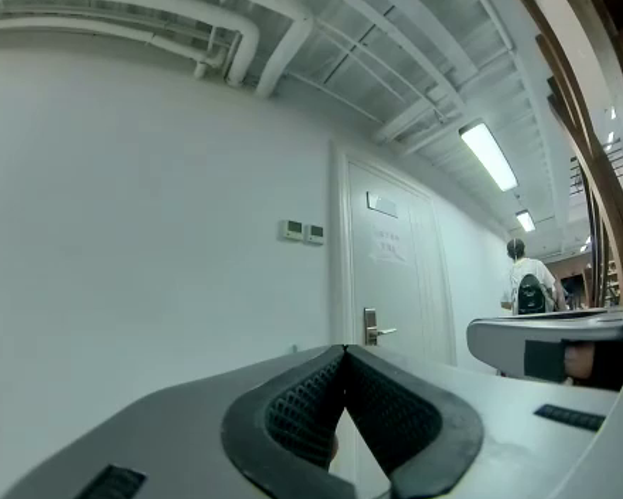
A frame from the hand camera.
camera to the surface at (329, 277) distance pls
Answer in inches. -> approx. 39.8 in
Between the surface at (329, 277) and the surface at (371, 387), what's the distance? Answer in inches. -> approx. 36.9 in
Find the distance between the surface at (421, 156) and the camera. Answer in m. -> approx. 1.961 m
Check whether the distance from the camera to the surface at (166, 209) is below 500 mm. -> no
